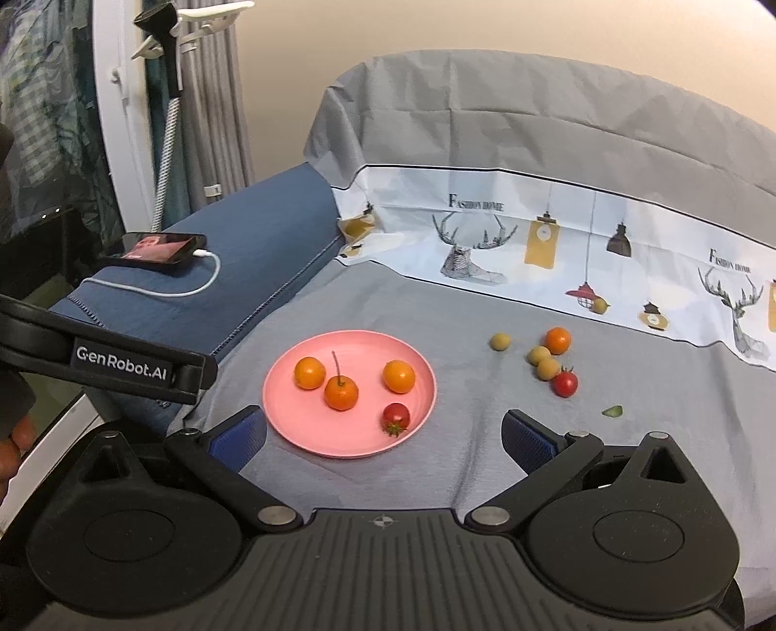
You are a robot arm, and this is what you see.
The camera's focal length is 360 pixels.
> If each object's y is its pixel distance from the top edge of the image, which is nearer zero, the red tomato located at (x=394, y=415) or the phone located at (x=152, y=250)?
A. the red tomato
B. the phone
B.
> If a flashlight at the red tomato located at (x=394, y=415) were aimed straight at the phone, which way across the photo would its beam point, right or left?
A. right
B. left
B.
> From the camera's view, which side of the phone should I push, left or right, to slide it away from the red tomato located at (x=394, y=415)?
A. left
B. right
B.
